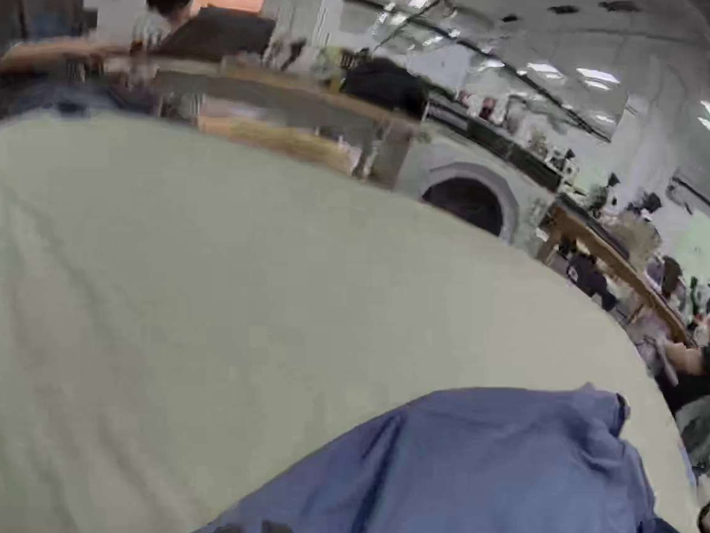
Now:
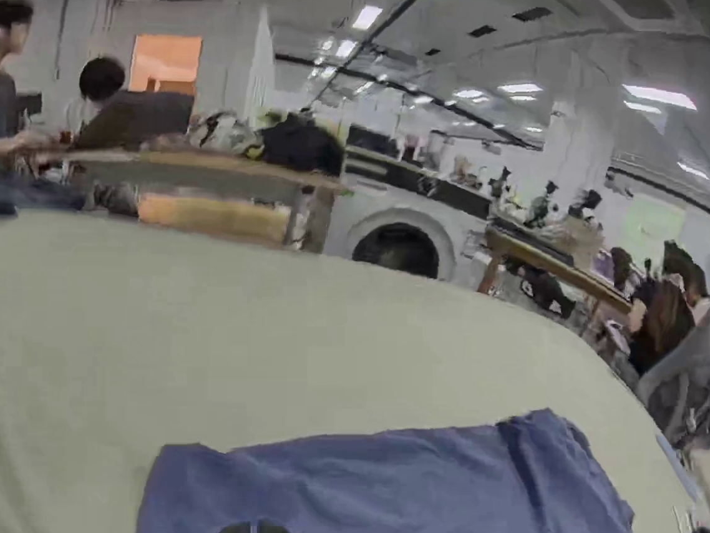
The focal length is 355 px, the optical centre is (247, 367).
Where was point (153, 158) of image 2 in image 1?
[235, 74]
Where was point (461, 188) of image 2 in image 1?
[534, 157]
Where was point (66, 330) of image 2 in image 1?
[161, 219]
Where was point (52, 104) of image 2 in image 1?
[107, 22]
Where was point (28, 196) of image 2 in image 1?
[92, 101]
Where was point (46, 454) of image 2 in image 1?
[155, 334]
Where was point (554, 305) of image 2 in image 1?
[596, 297]
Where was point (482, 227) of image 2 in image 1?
[549, 200]
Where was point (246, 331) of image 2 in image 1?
[342, 248]
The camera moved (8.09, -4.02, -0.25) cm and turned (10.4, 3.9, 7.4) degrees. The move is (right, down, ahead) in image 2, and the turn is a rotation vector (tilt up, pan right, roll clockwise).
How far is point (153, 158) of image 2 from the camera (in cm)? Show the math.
Same point in image 1: (235, 74)
Lens distortion: too large to triangulate
Depth ≈ 84.7 cm
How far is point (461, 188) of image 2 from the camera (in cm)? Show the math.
Same point in image 1: (534, 157)
Lens distortion: too large to triangulate
Depth ≈ 98.9 cm
